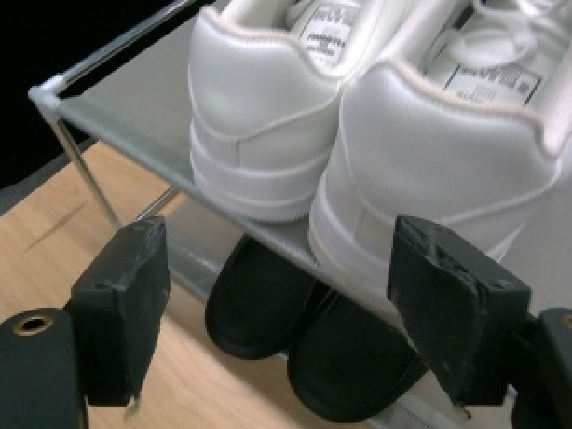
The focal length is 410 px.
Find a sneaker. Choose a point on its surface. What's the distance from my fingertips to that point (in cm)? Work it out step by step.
Where the fingertips would meet: at (279, 247), depth ≈ 11.2 cm
Sneaker: at (451, 79), depth ≈ 19.3 cm
Ahead = object depth − fingertip depth = 19.3 − 11.2 = 8.1 cm
Right of the fingertips ≈ 8.9 cm
Down from the fingertips ≈ -7.6 cm
Total distance = √(ahead² + right² + down²) = √(8.1² + 8.9² + (-7.6)²) = 14.2 cm
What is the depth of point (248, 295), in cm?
36.8
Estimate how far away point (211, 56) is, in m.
0.159
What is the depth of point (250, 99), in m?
0.162
